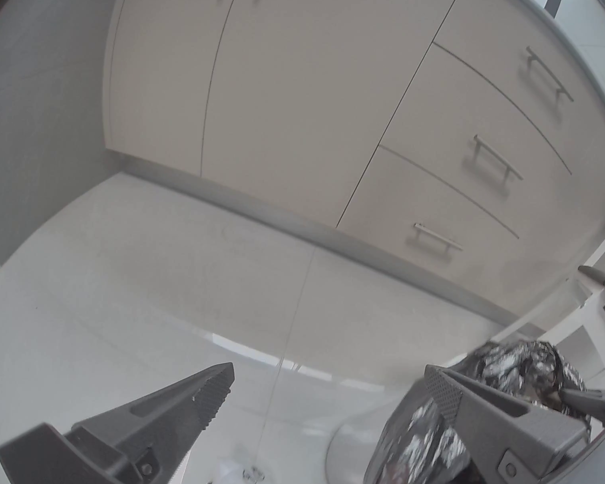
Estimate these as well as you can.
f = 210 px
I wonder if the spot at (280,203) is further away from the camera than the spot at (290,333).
yes
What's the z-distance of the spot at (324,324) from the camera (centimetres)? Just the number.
42.8
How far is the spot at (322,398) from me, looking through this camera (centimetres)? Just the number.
30.6
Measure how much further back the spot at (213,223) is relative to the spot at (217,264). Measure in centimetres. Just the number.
10.1
